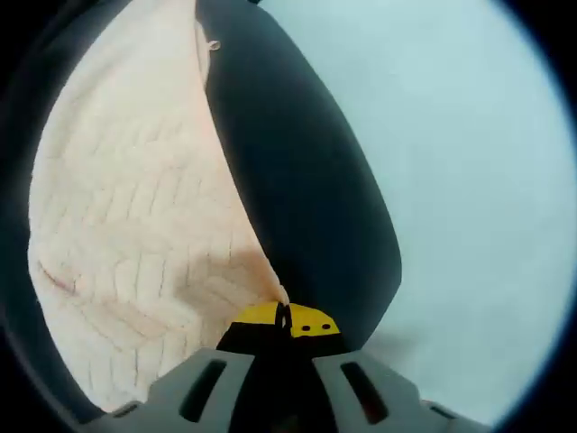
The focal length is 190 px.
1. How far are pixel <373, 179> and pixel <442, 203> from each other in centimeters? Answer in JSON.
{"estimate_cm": 15.7}
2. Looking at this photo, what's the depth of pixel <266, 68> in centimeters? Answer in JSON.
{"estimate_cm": 25.3}
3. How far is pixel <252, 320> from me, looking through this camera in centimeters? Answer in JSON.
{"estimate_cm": 8.4}
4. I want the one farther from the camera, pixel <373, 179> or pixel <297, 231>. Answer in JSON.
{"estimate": "pixel <373, 179>"}
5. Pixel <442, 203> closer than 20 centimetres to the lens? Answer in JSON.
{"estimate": false}
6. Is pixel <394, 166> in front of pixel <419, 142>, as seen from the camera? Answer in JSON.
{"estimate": false}
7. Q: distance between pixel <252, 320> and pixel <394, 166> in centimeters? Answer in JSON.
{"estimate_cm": 38.8}
